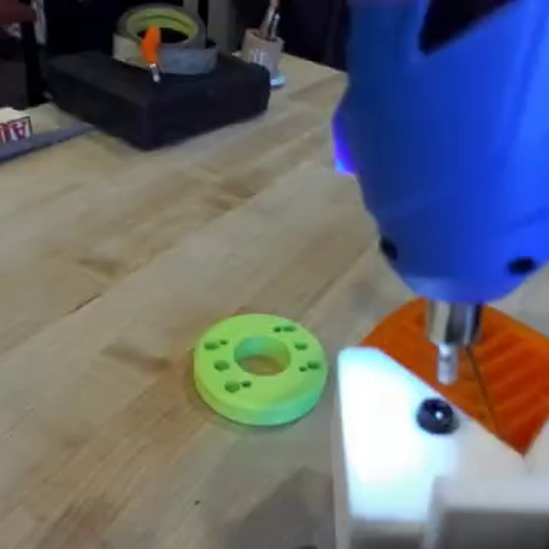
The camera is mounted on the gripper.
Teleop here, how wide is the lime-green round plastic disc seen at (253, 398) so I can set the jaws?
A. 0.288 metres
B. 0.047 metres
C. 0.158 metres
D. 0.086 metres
D

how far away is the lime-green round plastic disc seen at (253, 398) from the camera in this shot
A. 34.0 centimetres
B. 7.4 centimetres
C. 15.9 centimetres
A

